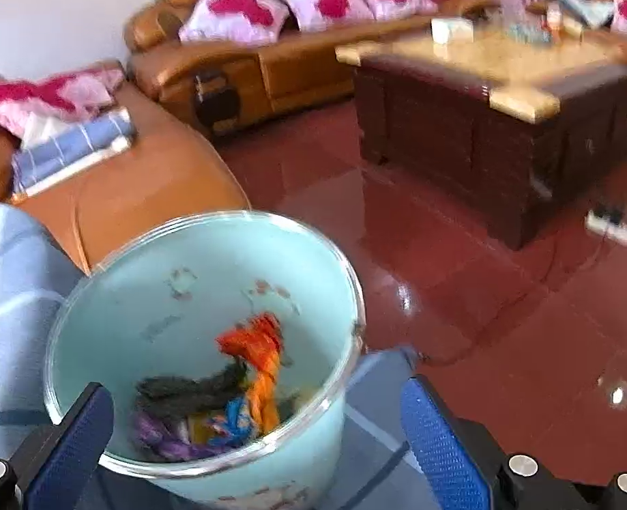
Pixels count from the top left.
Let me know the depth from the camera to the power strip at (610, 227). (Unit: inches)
43.3 in

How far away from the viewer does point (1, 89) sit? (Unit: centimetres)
109.6 cm

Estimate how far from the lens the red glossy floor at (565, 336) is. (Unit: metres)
0.884 m

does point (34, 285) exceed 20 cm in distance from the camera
Yes

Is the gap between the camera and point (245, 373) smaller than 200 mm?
No

